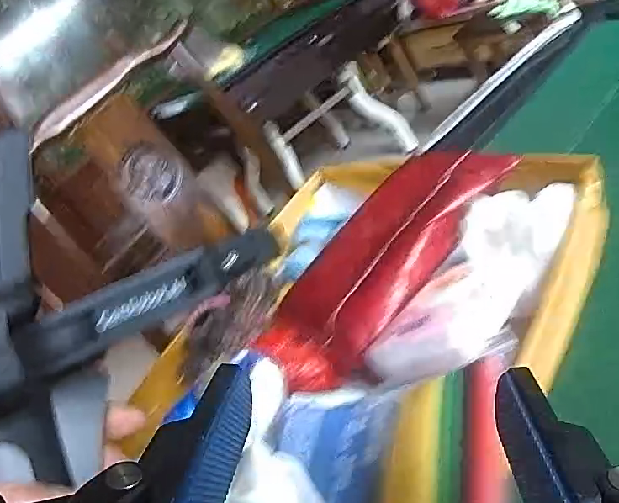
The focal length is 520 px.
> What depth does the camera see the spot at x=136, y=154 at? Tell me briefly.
It's 32.9 inches away.
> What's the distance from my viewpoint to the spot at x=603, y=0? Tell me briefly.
Its depth is about 20.1 inches.
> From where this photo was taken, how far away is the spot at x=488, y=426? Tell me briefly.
I'd estimate 6.3 inches.
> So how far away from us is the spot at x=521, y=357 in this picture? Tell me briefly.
Roughly 8.0 inches from the viewpoint.
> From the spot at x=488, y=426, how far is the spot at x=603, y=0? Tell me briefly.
Around 23.2 inches.
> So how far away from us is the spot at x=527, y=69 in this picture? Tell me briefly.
Close to 19.2 inches.
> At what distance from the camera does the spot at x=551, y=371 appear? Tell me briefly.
About 8.7 inches.
